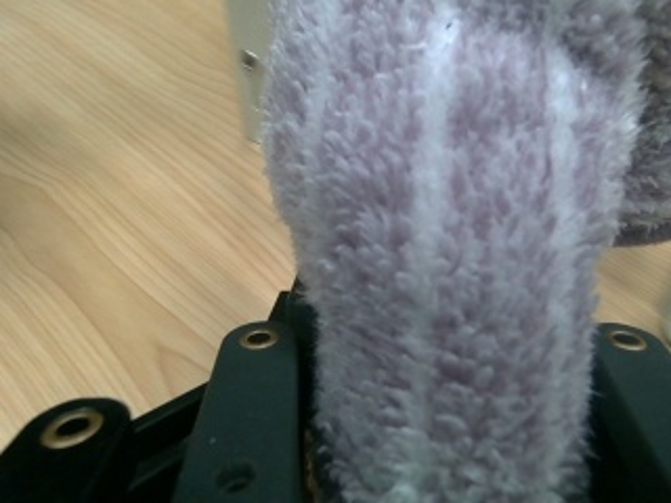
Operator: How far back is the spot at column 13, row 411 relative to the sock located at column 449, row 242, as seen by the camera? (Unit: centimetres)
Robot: Around 10.2 centimeters deeper.
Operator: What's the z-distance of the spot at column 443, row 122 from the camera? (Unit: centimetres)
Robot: Maybe 5.3 centimeters.
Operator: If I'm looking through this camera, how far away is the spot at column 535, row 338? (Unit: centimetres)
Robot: Depth: 5.4 centimeters.
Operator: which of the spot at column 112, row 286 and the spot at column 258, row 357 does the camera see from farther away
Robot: The spot at column 112, row 286 is deeper.
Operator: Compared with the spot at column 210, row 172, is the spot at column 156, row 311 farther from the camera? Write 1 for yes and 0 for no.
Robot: 0
